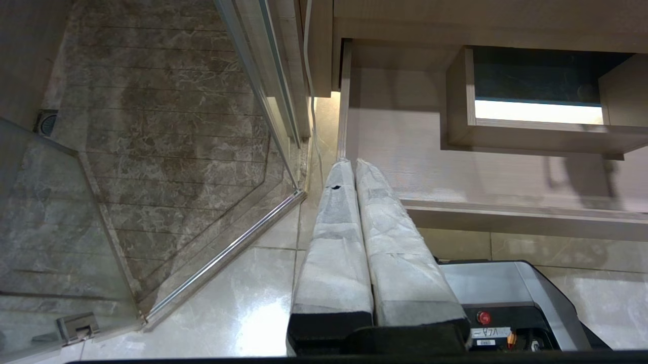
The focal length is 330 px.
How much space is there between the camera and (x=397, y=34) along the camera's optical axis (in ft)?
1.925

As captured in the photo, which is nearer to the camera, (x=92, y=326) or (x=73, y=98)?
(x=92, y=326)

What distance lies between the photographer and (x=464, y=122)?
64.9 cm

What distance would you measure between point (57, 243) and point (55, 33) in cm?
68.5

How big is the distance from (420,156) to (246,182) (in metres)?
0.455

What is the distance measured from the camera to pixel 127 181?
2.787 ft

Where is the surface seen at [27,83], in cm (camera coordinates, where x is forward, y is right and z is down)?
(87.1, -78.1, -26.6)

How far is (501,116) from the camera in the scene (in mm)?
791

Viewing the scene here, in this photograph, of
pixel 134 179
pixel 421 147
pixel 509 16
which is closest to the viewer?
pixel 509 16

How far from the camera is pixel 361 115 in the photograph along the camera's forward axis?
732 millimetres

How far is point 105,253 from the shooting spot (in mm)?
755

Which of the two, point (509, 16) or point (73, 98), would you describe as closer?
point (509, 16)

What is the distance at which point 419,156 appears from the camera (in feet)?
2.383

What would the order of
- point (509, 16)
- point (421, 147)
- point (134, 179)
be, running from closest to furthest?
point (509, 16) < point (421, 147) < point (134, 179)

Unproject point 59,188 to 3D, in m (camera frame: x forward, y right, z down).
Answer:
(0.716, -0.573, 0.012)

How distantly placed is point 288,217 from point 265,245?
0.098 metres

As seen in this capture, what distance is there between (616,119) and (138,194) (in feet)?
3.753

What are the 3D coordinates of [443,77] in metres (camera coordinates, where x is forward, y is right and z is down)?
(0.752, 0.292, -0.248)

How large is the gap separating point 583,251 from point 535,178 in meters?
0.400

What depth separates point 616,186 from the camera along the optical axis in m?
0.752

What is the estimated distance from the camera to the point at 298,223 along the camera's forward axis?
87.4cm

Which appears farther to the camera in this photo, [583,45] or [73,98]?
[73,98]

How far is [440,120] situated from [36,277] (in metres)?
0.839
